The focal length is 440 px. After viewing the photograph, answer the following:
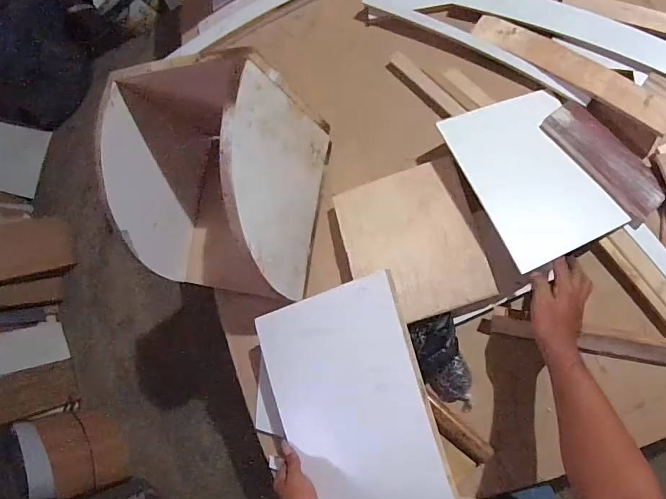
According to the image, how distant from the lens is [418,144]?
0.740 metres

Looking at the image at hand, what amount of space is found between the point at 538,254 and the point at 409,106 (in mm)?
353

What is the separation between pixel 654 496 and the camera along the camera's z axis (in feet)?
1.019

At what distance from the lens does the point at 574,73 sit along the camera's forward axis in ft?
2.038

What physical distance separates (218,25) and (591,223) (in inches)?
34.38

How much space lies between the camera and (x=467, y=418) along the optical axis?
64.6 cm

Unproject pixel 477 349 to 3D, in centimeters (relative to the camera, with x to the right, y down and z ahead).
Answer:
(22.7, 15.8, 65.8)

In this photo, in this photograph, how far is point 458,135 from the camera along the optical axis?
64.0cm

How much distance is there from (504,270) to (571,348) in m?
0.186

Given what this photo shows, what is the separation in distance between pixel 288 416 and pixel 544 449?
41.5cm

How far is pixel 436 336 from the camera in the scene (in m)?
0.647

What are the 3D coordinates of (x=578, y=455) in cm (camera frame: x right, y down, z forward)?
(26.6, 23.3, 39.8)

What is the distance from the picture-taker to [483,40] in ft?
2.266

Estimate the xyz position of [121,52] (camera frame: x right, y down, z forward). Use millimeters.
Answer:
(-1396, -1227, 2355)

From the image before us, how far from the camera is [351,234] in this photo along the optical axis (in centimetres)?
72.6

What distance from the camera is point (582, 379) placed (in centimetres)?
46.0

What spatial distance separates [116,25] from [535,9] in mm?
2393
